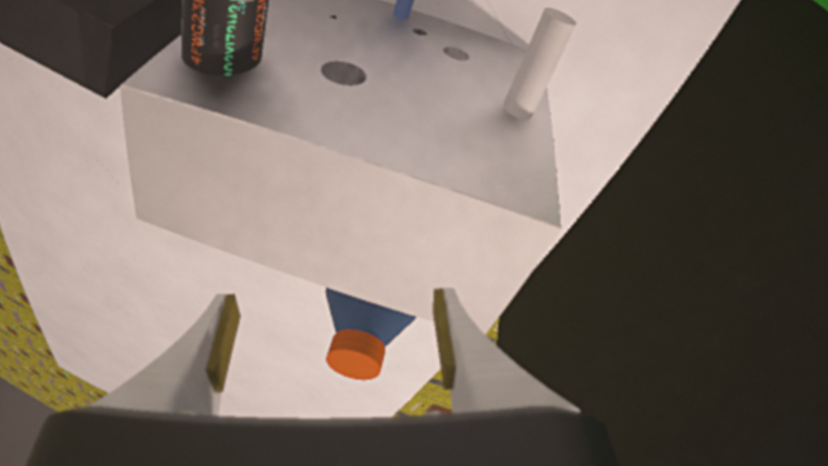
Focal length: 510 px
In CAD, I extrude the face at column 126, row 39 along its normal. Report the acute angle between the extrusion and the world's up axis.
90°
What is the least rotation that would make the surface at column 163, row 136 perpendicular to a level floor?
90°
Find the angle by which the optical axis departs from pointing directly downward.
45°
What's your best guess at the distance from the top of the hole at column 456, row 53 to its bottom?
0.3 centimetres
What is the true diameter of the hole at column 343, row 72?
1.9 centimetres
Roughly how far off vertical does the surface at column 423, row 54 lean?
0°
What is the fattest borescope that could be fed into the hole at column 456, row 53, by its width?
1.4 centimetres
